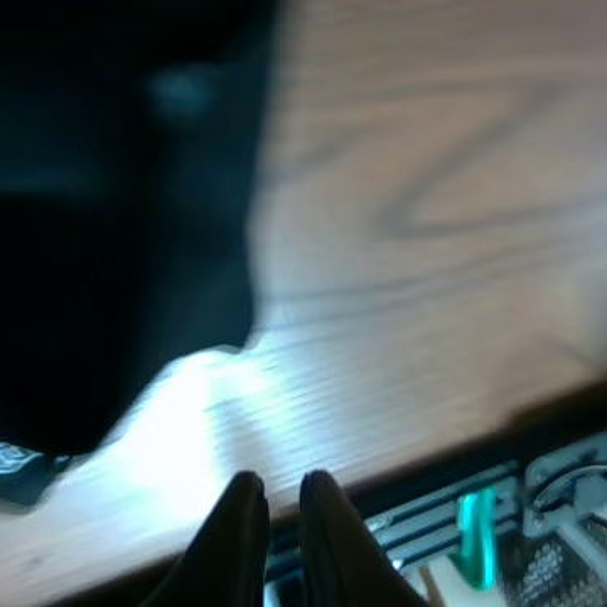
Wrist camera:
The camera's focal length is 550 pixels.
- I'm trying to aim at the garment located at column 0, row 145 — tell me the sideways and up/down shift. Report lengths in cm. Return JSON. Use signs: + is right and down.
- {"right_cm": -10.1, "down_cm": -3.8}
- The white logo located at column 4, row 461: nearer than 9.3 cm to the end effector's fingertips? Return JSON.
- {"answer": false}
- Tell me the along-axis distance from the gripper's tips to the garment located at column 0, row 145. Report lengths in cm. Return JSON.
- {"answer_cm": 12.9}
